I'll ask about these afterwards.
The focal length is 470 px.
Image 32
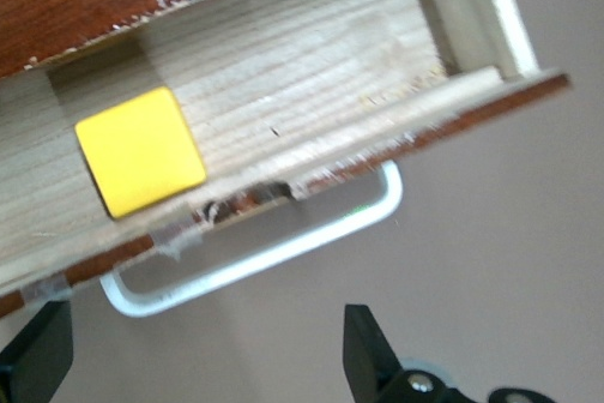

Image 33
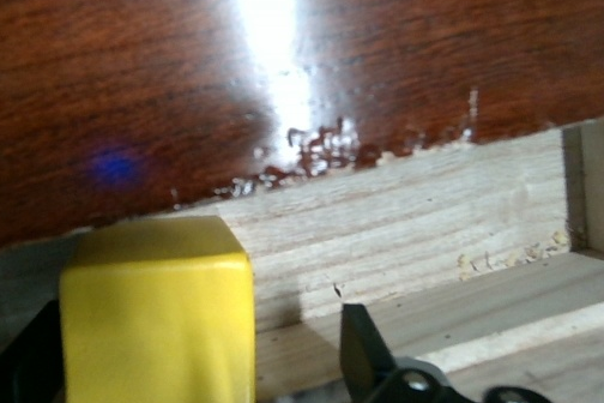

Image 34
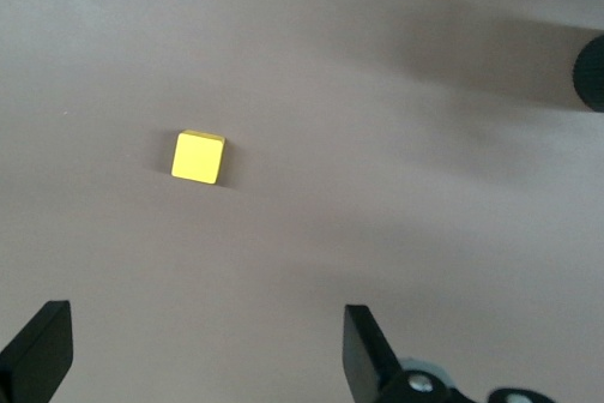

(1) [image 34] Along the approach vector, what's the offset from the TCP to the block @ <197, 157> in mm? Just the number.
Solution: 357
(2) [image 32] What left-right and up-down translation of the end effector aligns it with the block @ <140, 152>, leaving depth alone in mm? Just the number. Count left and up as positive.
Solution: 38, 50
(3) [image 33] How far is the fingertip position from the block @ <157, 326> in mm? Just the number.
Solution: 57
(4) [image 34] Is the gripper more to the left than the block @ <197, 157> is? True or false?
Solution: False
